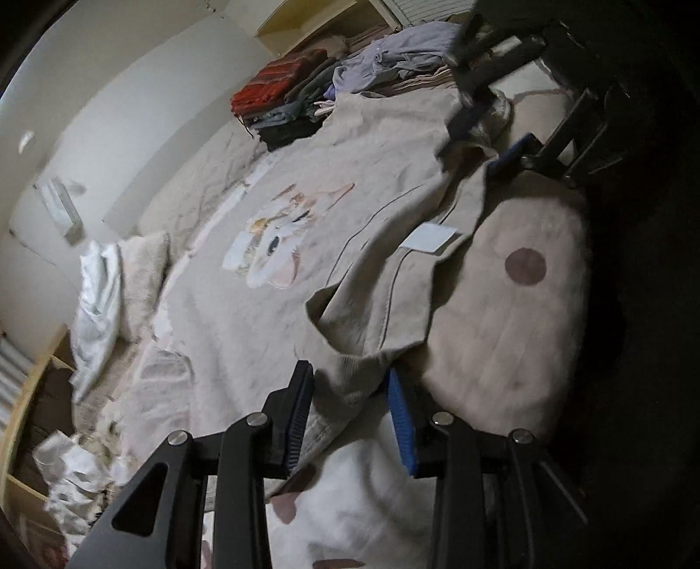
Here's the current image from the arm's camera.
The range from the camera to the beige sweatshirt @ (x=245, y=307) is 26 cm.
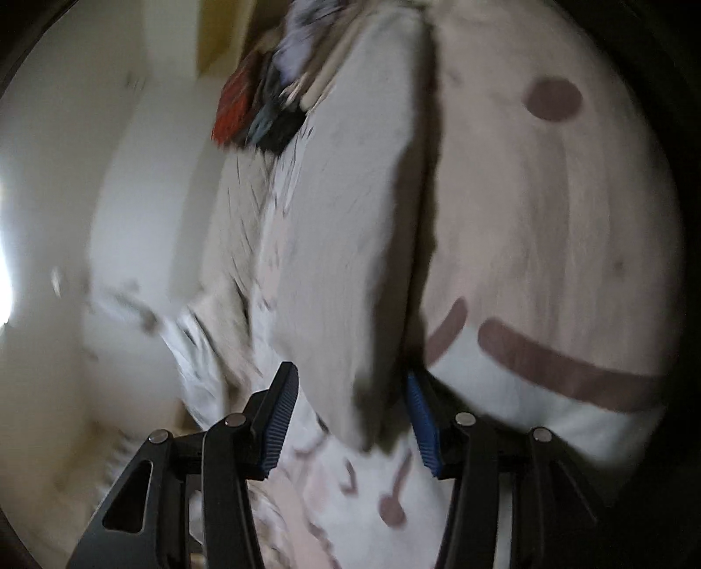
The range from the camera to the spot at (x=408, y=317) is 11 cm.
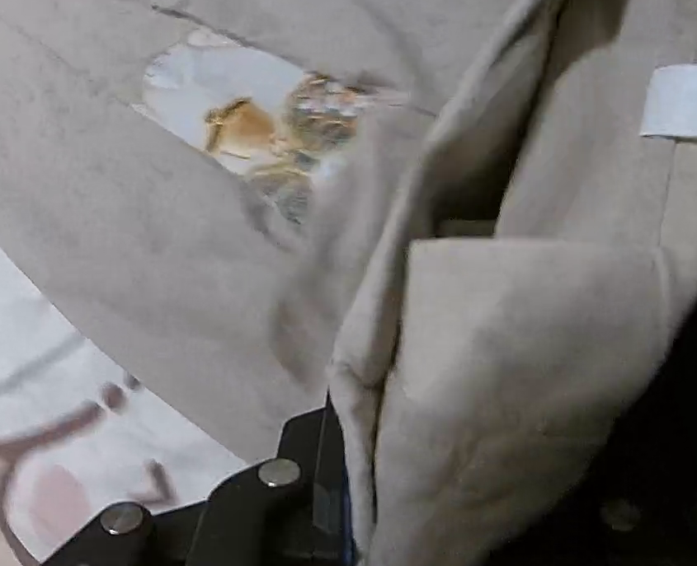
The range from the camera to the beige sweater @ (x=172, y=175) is 26 cm.
